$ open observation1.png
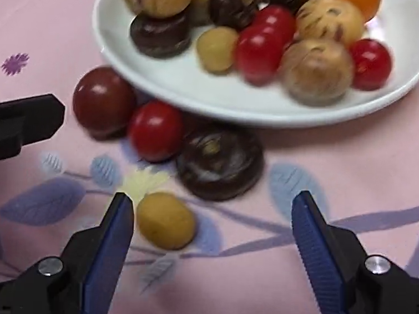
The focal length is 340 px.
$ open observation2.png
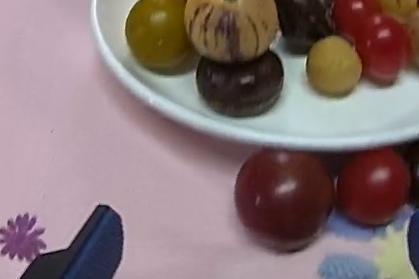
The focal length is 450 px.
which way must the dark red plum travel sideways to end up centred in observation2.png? left
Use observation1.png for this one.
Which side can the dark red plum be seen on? left
